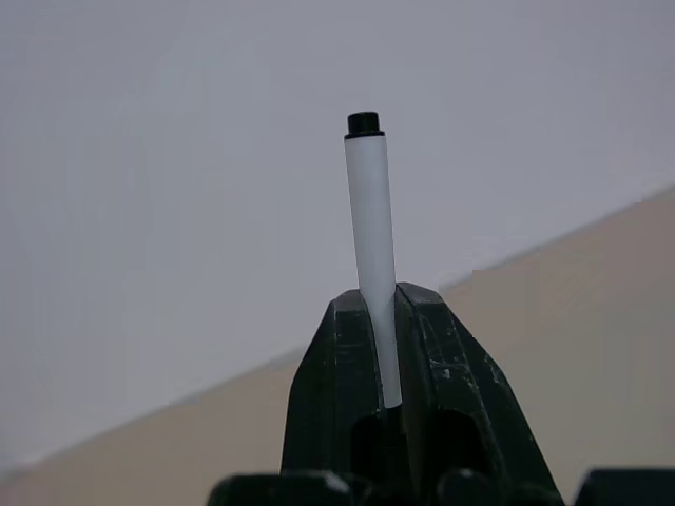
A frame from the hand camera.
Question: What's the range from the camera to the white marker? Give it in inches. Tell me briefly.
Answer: Measured from the camera, the white marker is 4 inches away.

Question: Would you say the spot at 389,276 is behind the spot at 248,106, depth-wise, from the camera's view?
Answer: no

